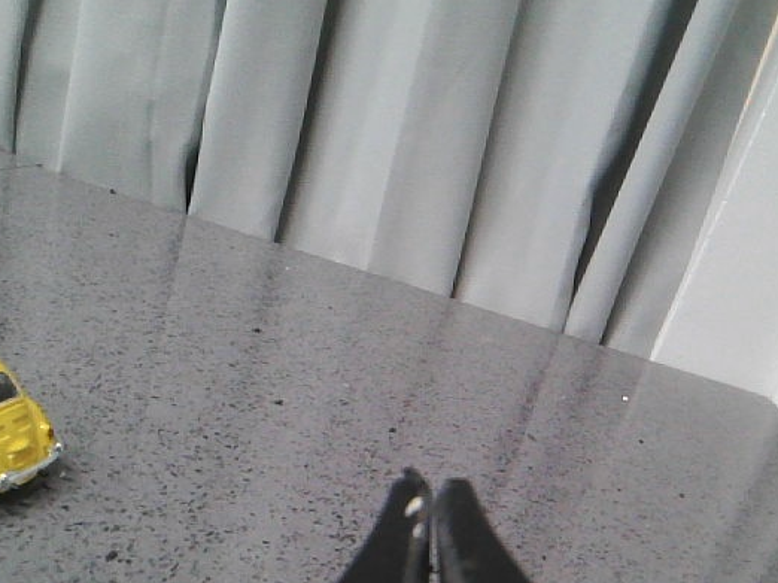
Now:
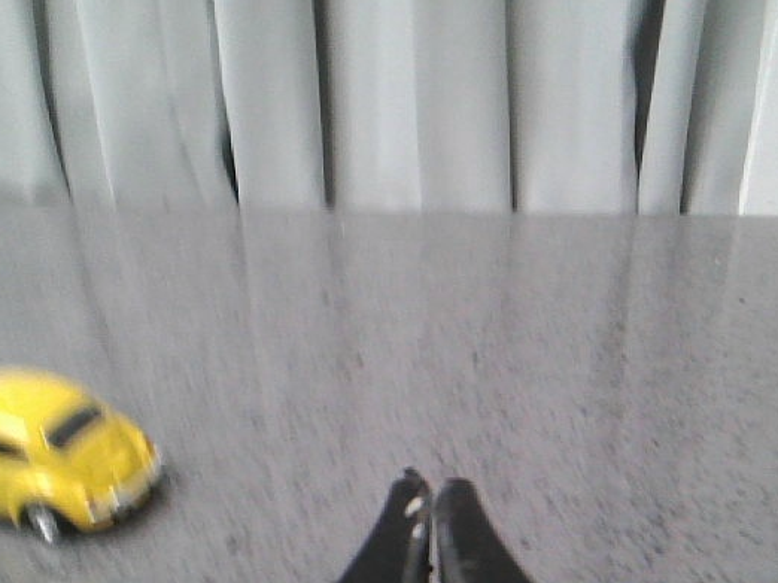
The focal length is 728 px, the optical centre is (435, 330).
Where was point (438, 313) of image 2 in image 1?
[364, 376]
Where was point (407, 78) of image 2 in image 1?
[389, 148]
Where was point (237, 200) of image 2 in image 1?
[187, 210]
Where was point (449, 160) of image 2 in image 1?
[405, 234]
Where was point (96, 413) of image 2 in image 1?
[6, 383]
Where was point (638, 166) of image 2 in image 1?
[573, 292]
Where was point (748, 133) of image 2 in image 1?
[675, 293]
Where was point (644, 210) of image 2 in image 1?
[569, 333]
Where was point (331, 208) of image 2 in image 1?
[279, 244]
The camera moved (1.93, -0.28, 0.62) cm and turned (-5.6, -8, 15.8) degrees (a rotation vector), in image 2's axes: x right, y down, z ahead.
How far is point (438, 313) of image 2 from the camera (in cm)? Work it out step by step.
In image 1: (364, 376)
Lens distortion: small
With the camera's turn undone = (364, 376) rotated by (5.6, 8, -15.8) degrees = (470, 309)
Parallax in x = 470 - 438 = 32 px
Pixels from centre = 470 - 435 = 35 px
Depth = (focal length × move right - pixels from centre × move ahead) / parallax = (728 × 1.93 - 35 × 0.62) / 32 = (1405.04 - 21.7) / 32 = 1383.34 / 32 = 43.2 cm
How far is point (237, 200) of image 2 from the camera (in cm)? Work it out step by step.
In image 1: (187, 210)
Lens distortion: small
With the camera's turn undone = (187, 210) rotated by (5.6, 8, -15.8) degrees = (260, 200)
Parallax in x = 260 - 237 = 23 px
Pixels from centre = 260 - 435 = -175 px
Depth = (focal length × move right - pixels from centre × move ahead) / parallax = (728 × 1.93 - (-175) × 0.62) / 23 = (1405.04 - (-108.5)) / 23 = 1513.54 / 23 = 65.8 cm
